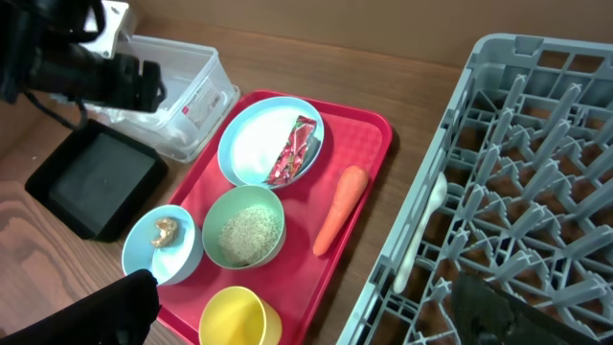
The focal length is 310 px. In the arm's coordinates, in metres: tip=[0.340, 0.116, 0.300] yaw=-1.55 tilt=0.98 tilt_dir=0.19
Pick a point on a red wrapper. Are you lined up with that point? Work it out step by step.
Red wrapper: pixel (290, 159)
Going straight down, the gripper lands at: (362, 332)
Gap right in the image ≈ -0.094 m
Gap up in the image ≈ 0.242 m
Image right, in the arm's axes = (cos(yaw), sin(yaw)) = (cos(-1.55), sin(-1.55)) = (0.021, -1.000)
Image up, in the arm's axes = (-sin(yaw), cos(yaw)) = (1.000, 0.021)
Move = gap right * image right + gap up * image up = -0.094 * (0.021, -1.000) + 0.242 * (1.000, 0.021) = (0.240, 0.099) m
New position = tip + move = (0.340, 0.116) + (0.240, 0.099) = (0.580, 0.215) m
Length of the move = sqrt(0.240^2 + 0.099^2) = 0.260 m
Lined up (within 0.02 m)? 0.260 >= 0.02, so no
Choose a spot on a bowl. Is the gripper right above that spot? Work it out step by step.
Bowl: pixel (170, 262)
Going straight down, the gripper lands at: (362, 332)
Gap right in the image ≈ -0.280 m
Gap up in the image ≈ 0.099 m
Image right, in the arm's axes = (cos(yaw), sin(yaw)) = (cos(-1.55), sin(-1.55)) = (0.021, -1.000)
Image up, in the arm's axes = (-sin(yaw), cos(yaw)) = (1.000, 0.021)
Move = gap right * image right + gap up * image up = -0.280 * (0.021, -1.000) + 0.099 * (1.000, 0.021) = (0.093, 0.282) m
New position = tip + move = (0.340, 0.116) + (0.093, 0.282) = (0.433, 0.398) m
Length of the move = sqrt(0.093^2 + 0.282^2) = 0.297 m
Lined up (within 0.02 m)? 0.297 >= 0.02, so no
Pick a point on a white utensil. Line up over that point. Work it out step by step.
White utensil: pixel (439, 190)
Going straight down, the gripper lands at: (362, 332)
Gap right in the image ≈ 0.101 m
Gap up in the image ≈ 0.154 m
Image right, in the arm's axes = (cos(yaw), sin(yaw)) = (cos(-1.55), sin(-1.55)) = (0.021, -1.000)
Image up, in the arm's axes = (-sin(yaw), cos(yaw)) = (1.000, 0.021)
Move = gap right * image right + gap up * image up = 0.101 * (0.021, -1.000) + 0.154 * (1.000, 0.021) = (0.156, -0.098) m
New position = tip + move = (0.340, 0.116) + (0.156, -0.098) = (0.496, 0.018) m
Length of the move = sqrt(0.156^2 + (-0.098)^2) = 0.184 m
Lined up already (within 0.02 m)? 0.184 >= 0.02, so no
